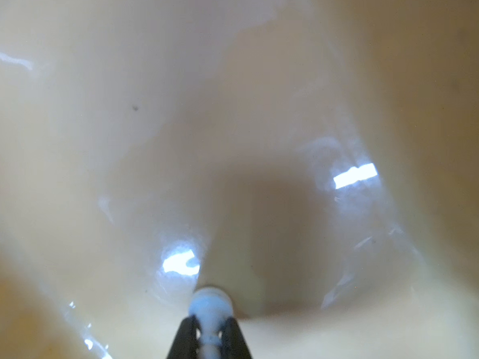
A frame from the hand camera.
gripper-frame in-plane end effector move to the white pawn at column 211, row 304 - Right 0.1 centimetres / up 1.0 centimetres.
